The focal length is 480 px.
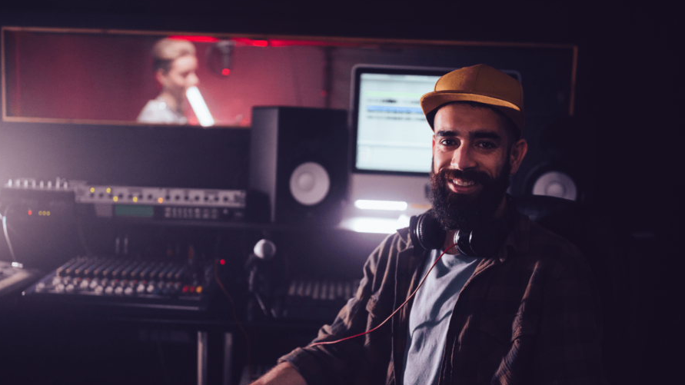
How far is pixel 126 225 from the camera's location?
1.63 m

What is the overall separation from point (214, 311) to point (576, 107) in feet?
4.69

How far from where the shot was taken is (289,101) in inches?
198

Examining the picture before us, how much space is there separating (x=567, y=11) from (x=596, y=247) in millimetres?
1108

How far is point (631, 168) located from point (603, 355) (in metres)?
1.15

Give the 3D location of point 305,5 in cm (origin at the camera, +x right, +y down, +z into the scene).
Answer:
(-13, -68, 176)

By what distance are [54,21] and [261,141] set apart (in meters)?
0.90

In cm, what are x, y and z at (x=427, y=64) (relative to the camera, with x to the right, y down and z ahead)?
(35, -53, 201)

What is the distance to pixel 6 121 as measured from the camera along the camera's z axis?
70.2 inches

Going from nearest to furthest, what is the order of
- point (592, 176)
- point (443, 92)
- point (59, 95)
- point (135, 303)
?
point (443, 92), point (135, 303), point (592, 176), point (59, 95)

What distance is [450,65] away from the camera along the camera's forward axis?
1829 millimetres

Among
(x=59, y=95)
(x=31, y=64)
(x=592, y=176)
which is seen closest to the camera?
(x=592, y=176)

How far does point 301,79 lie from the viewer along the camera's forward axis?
496cm

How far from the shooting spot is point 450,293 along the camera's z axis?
1.04 meters

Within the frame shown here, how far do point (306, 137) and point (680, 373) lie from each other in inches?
59.3

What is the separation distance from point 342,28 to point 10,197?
127 centimetres

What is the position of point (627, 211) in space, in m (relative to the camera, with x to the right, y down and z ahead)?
(1.07, 0.07, 1.82)

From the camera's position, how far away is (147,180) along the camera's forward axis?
1826 mm

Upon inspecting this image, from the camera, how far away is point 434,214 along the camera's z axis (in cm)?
107

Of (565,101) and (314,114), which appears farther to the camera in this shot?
(565,101)

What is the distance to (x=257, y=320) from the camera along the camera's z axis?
1.30m

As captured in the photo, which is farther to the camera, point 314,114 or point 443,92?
point 314,114

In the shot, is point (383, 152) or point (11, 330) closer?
point (11, 330)
